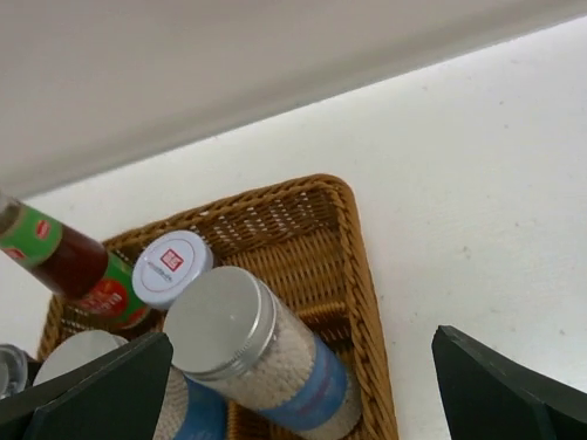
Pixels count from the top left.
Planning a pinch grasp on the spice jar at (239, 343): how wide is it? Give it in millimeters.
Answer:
55 mm
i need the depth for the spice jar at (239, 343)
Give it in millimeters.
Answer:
213 mm
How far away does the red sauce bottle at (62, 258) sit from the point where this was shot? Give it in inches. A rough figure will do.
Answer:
13 in
